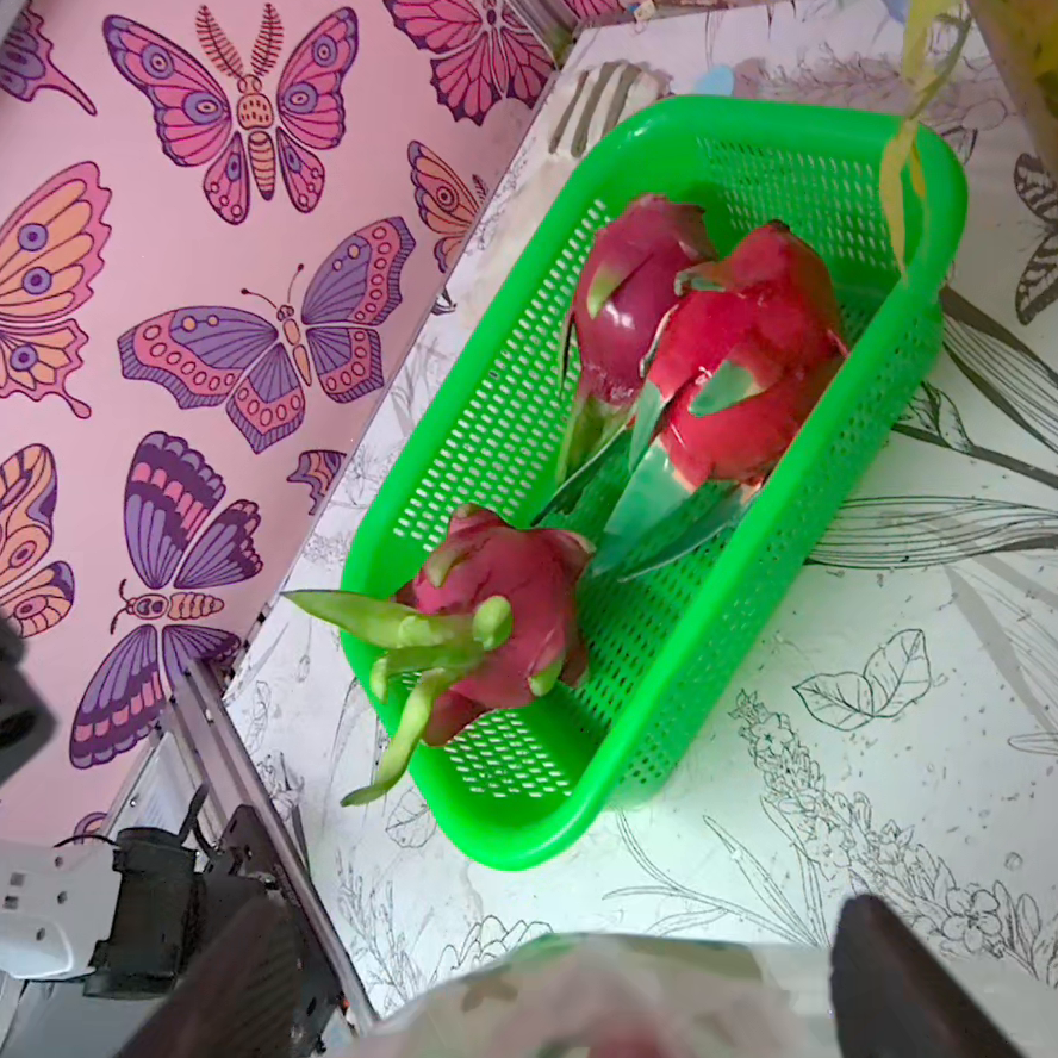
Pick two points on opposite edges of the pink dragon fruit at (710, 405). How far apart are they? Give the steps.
True span ≈ 19.2 cm
Opposite edges: (604, 573), (809, 249)
Apparent span = √((809 - 604)² + (573 - 249)²) = 383 px
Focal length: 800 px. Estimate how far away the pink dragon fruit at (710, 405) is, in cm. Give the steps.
Depth = focal length · true span / apparent span = 800 · 19.2 / 383 = 40.1 cm
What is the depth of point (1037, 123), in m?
0.334
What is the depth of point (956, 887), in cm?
32.5
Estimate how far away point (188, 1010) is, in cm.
7.6
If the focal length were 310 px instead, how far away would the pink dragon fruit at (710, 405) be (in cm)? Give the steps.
Depth = focal length · true span / apparent span = 310 · 19.2 / 383 = 15.5 cm
